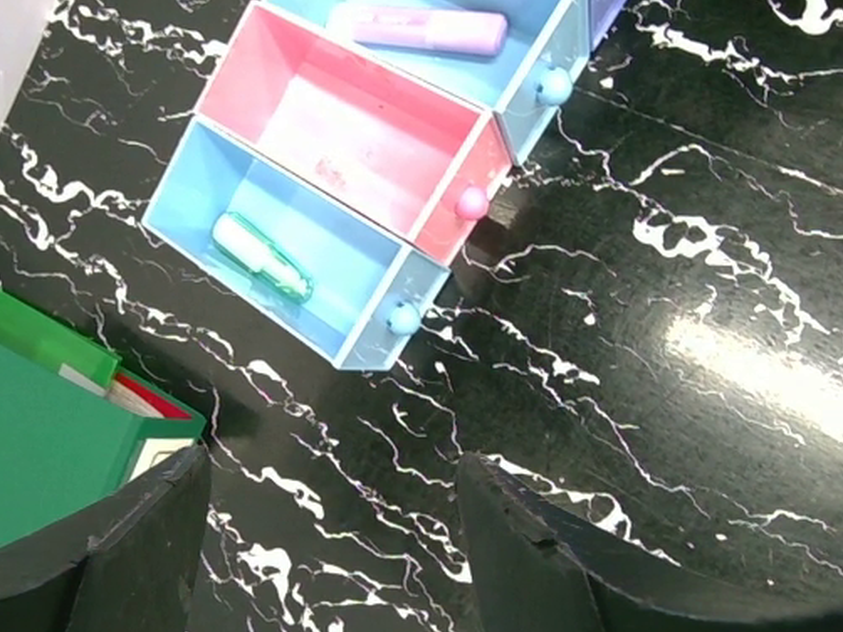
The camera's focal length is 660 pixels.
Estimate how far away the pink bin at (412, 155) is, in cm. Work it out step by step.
True span ≈ 18.0 cm
Edges: (231, 45), (488, 201)
Span in the image = √((488 − 231)² + (201 − 45)²) = 301 px
Distance = focal length × true span / span in the image = 660 × 18.0 / 301 = 39.5 cm
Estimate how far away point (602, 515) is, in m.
0.361
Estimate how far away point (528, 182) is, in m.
0.387
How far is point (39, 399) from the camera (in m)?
0.402
